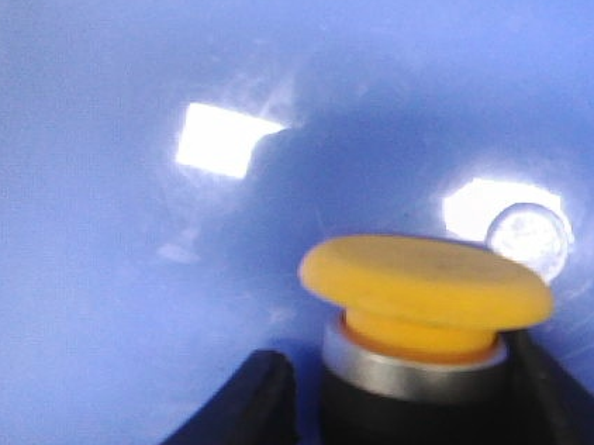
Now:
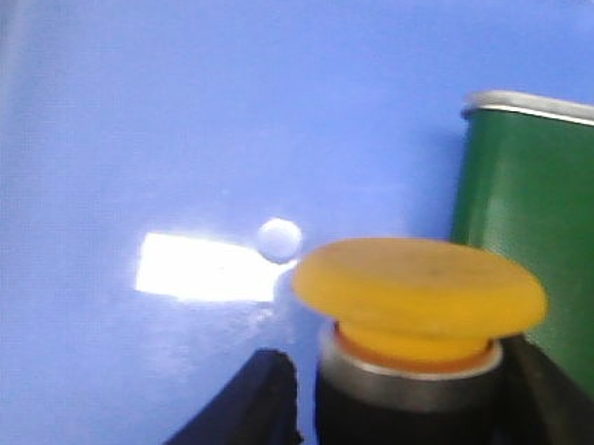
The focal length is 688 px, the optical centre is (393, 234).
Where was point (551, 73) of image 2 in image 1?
out of view
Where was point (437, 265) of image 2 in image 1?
moved
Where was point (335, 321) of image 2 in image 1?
moved
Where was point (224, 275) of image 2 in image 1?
hidden
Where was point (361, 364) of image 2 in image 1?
moved
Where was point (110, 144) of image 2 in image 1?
[206, 8]
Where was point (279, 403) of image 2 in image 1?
on the gripper
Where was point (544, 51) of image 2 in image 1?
out of view
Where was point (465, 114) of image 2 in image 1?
out of view
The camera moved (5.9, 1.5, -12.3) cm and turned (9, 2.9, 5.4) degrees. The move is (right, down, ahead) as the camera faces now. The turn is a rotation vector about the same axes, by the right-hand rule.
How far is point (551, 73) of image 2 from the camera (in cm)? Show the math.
Match in image 1: out of view, so can't triangulate
Estimated depth ≈ 25.9 cm
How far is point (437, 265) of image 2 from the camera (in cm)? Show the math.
Match in image 1: it moved, so can't triangulate
Estimated depth ≈ 11.6 cm
